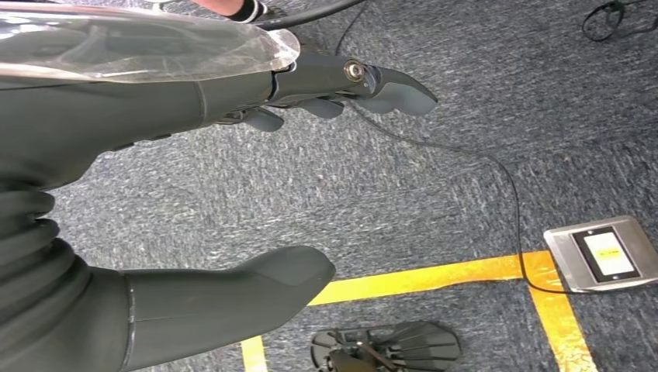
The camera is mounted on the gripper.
* **distance from camera to the small grey floor plate near [602, 251]:** 56.9 cm
* **3D distance between the point at [362, 125] and the small grey floor plate near [602, 251]:** 48.9 cm
* **the point at [472, 280] ↔ the point at [580, 27] distance:** 52.8 cm
* **the point at [472, 280]/the point at [362, 125] closer to camera:** the point at [472, 280]
* **point-to-point distance the point at [554, 291]–the point at [587, 54]:** 44.0 cm
* **the point at [554, 291] distance to camera:** 57.3 cm
